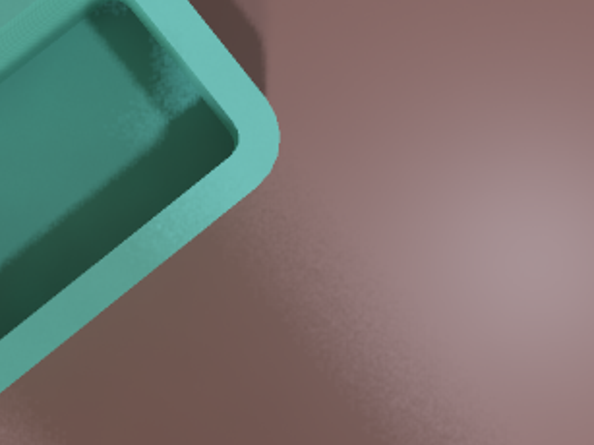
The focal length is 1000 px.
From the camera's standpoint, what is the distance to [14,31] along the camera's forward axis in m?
0.189

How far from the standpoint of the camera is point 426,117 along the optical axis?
0.757ft

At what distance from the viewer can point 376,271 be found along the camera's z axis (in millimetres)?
231

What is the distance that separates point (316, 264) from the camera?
230 mm
